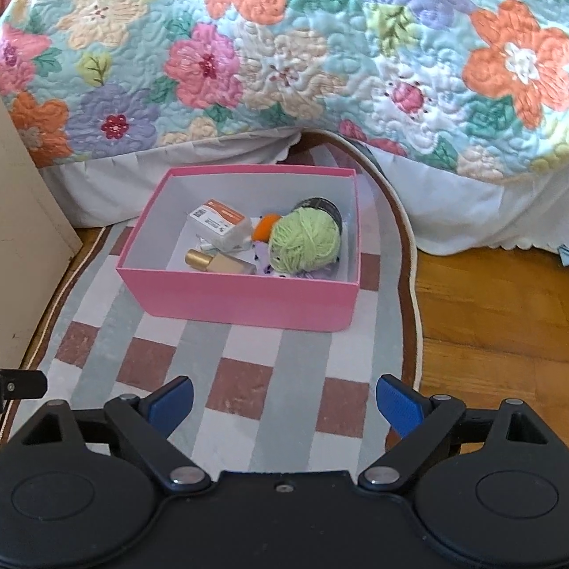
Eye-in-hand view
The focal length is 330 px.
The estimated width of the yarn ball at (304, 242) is 85 mm.
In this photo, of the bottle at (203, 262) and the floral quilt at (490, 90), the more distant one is the bottle.
